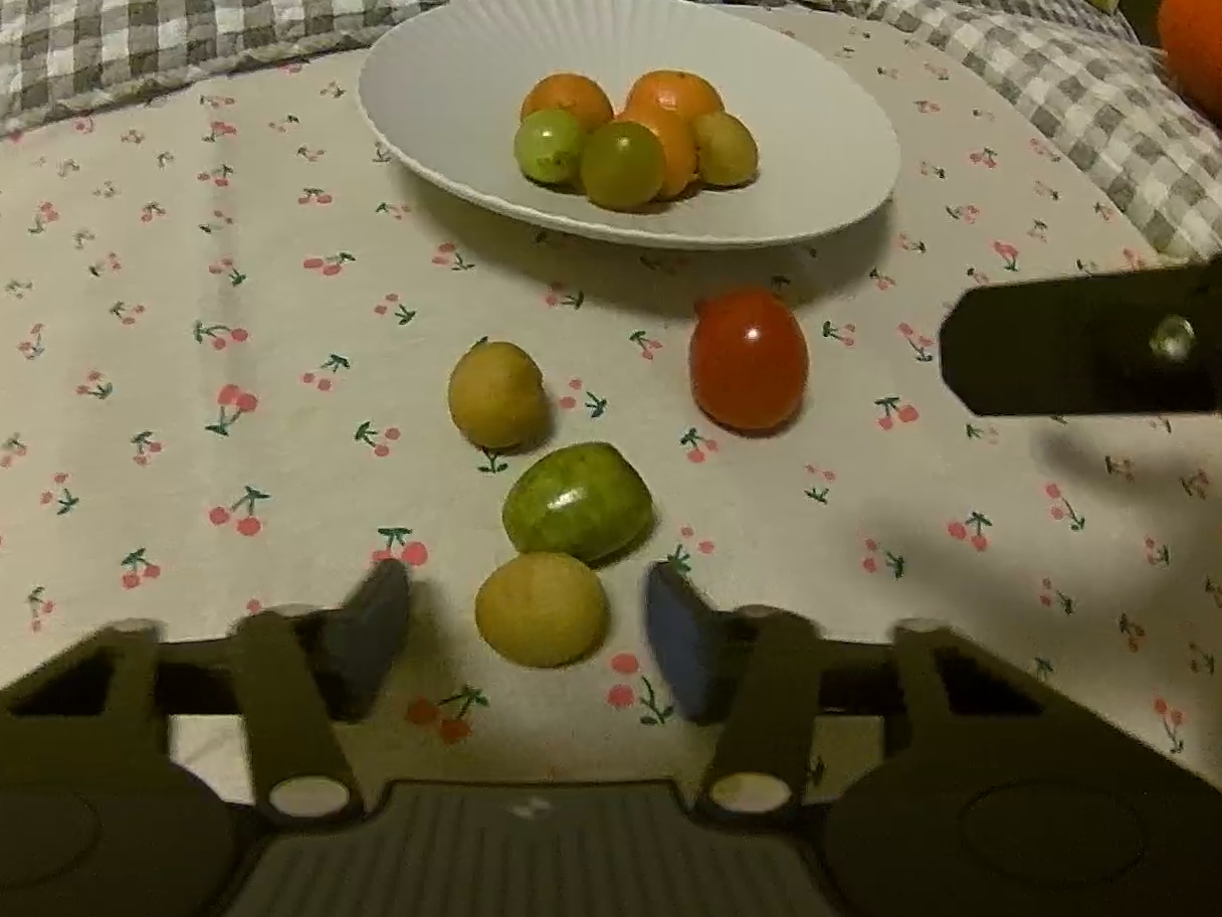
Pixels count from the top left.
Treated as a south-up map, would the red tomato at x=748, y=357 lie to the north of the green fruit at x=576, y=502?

no

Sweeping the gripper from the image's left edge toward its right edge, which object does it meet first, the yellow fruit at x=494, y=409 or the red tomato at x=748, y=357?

the yellow fruit

